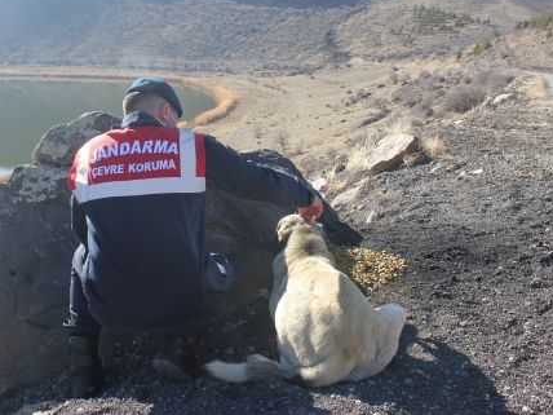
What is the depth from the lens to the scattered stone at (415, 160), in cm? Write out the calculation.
Edges: (402, 164), (431, 157)
Actual span parallel to the image plane ≈ 41.2 cm
Apparent span = √((431 − 402)² + (164 − 157)²) = 30 px
Focal length ≈ 650 px
Distance from the camera = focal length × actual span / apparent span = 650 × 41.2 / 30 = 892.7 cm
